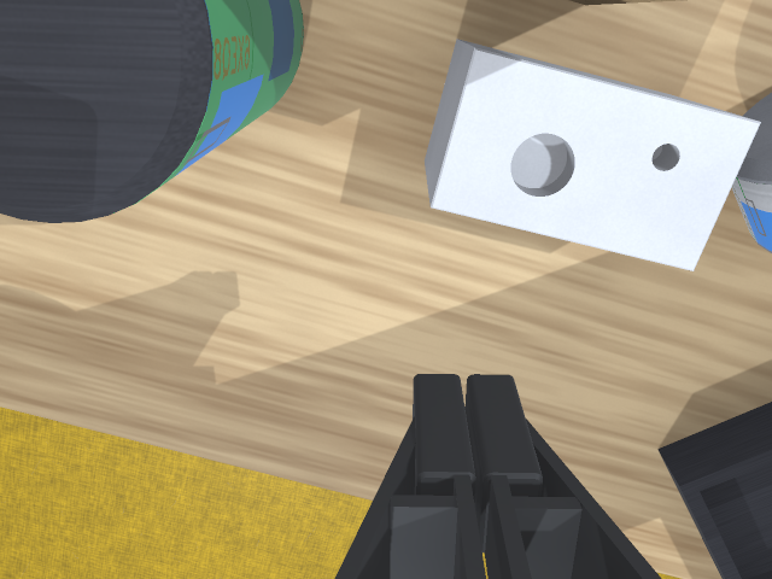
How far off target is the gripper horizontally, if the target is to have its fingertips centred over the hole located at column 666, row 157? 6.3 cm
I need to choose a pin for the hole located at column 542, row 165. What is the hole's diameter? 1.7 cm
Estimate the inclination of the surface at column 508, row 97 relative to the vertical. 90 degrees
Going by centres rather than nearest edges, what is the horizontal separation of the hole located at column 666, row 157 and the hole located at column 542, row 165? 3.2 cm
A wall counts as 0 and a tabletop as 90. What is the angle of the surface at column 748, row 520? 90 degrees
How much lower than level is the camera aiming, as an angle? 67 degrees
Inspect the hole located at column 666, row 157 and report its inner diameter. 0.7 cm
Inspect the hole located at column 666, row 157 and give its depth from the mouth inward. 1.3 cm
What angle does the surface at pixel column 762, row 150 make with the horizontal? 90 degrees
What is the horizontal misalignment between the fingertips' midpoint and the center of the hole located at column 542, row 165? 3.4 cm
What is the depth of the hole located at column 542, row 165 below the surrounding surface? 0.9 cm
